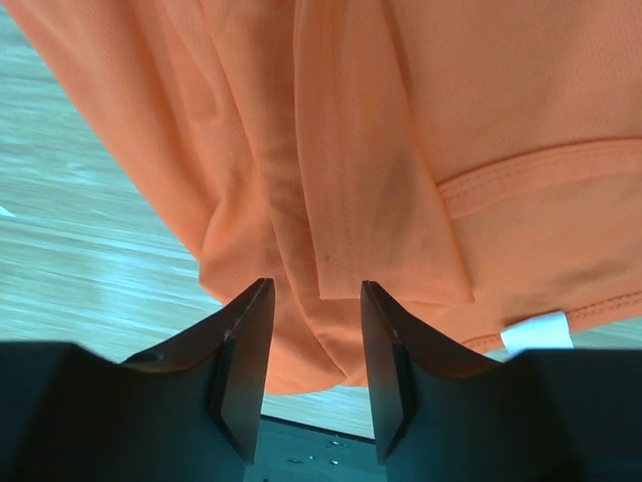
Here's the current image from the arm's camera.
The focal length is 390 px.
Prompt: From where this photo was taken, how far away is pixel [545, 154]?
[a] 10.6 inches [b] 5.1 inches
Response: b

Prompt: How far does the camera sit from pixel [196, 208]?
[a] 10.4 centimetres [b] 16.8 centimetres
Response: b

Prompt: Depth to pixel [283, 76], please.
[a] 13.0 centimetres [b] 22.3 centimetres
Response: a

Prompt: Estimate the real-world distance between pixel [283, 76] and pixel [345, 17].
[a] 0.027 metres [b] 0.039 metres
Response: a

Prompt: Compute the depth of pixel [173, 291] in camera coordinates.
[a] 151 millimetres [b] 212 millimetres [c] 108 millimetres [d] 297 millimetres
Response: b

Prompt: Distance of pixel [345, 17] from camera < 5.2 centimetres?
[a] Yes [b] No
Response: b

